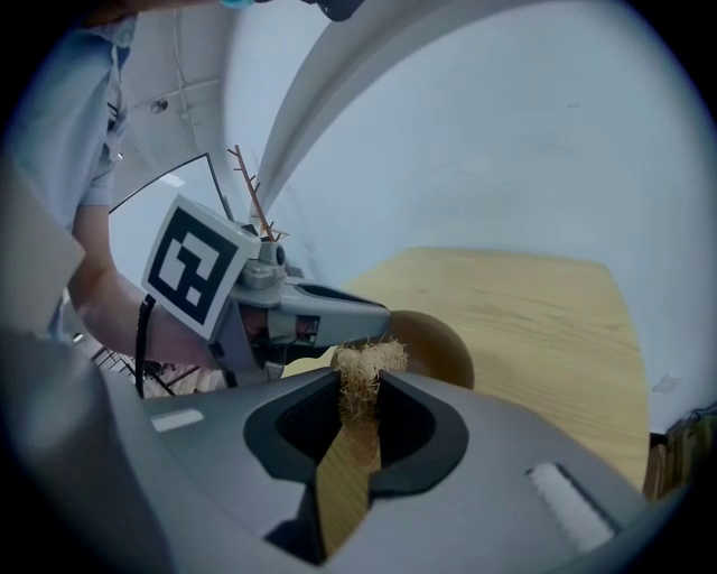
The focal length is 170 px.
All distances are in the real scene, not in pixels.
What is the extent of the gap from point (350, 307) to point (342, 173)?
0.706 m

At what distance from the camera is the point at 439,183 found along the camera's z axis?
0.398 m

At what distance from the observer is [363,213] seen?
2.217 ft

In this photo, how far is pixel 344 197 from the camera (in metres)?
0.708

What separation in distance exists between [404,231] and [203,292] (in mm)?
588

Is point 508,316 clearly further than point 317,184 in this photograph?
No

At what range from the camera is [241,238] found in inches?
2.98

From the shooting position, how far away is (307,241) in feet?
4.162

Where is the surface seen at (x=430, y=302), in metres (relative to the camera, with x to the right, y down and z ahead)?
(0.122, 0.030, 0.282)

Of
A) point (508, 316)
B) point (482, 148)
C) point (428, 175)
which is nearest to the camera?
point (508, 316)

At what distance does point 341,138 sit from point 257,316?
28.66 inches

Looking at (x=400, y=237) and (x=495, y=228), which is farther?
(x=400, y=237)

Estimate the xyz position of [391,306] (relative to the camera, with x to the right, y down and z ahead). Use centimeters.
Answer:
(5.7, 4.1, 31.0)

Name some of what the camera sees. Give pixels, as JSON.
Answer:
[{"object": "wooden-handled scrubber", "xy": [360, 387]}]

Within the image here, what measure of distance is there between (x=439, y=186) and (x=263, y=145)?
961 millimetres

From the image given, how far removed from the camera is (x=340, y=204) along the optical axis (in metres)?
0.754

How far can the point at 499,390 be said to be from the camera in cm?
12.2

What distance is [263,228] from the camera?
1.035 meters
